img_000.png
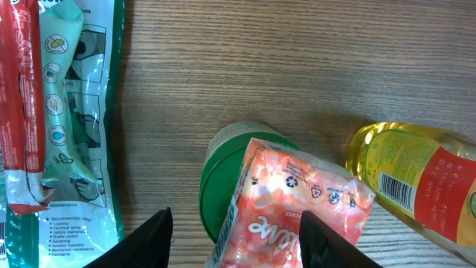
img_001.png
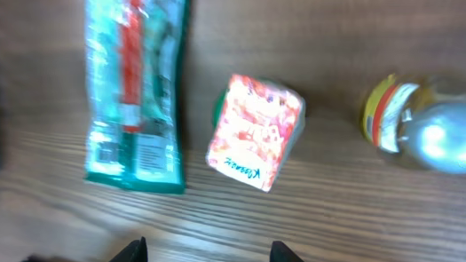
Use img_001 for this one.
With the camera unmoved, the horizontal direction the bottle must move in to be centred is left.
